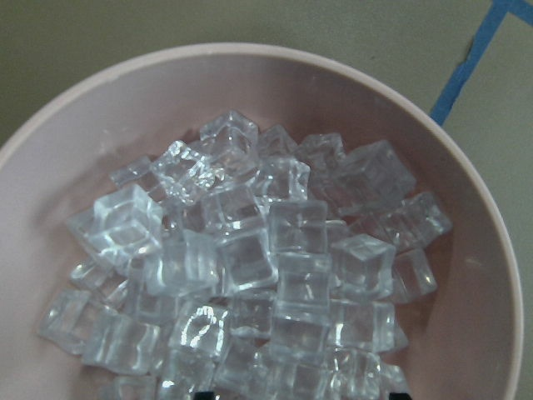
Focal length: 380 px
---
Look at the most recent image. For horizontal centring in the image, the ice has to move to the right.
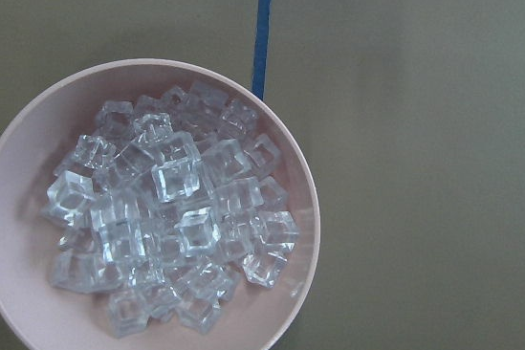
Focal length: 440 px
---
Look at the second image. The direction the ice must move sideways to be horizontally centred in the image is right.
